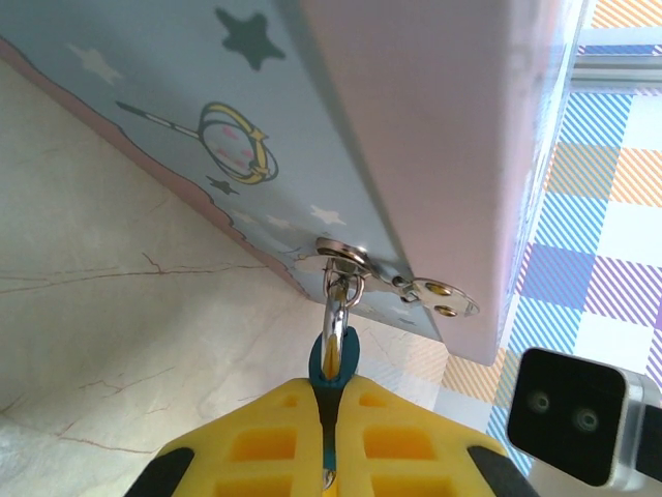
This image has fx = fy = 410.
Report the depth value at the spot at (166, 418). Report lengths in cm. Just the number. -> 11
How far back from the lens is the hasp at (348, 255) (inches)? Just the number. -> 3
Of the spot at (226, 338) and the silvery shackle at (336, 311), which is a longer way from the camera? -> spot at (226, 338)
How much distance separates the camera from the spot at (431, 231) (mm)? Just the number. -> 60
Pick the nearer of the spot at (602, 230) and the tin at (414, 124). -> tin at (414, 124)
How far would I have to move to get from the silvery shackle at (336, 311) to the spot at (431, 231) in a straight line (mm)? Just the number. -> 32
